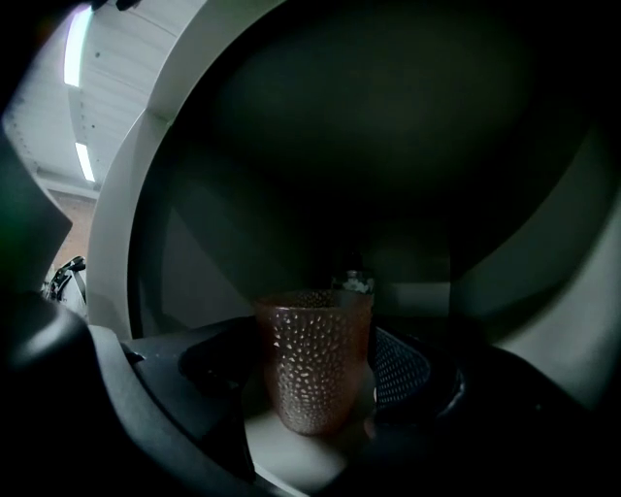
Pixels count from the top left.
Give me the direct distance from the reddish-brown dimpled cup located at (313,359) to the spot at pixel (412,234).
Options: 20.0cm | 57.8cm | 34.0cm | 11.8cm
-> 34.0cm
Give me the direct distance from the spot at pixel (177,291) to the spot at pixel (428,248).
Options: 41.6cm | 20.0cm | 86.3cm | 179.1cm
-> 41.6cm
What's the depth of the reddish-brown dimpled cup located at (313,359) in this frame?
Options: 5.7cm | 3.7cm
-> 5.7cm
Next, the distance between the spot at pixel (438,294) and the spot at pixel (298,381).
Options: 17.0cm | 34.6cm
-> 34.6cm
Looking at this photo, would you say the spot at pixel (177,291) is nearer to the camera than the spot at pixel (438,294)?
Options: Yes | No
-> Yes
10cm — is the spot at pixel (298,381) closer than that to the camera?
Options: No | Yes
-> Yes
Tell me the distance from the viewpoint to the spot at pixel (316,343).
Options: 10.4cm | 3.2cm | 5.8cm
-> 5.8cm
